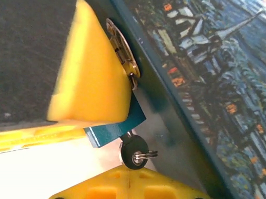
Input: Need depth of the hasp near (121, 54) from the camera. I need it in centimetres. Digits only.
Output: 7.2
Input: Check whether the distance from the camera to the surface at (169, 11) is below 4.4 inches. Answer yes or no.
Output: yes
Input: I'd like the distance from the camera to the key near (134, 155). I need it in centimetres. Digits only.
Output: 8.2
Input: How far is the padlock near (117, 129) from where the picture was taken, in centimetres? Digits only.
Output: 7.7
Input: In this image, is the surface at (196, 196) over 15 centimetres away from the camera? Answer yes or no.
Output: no
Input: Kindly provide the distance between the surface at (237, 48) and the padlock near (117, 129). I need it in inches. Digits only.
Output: 2.0
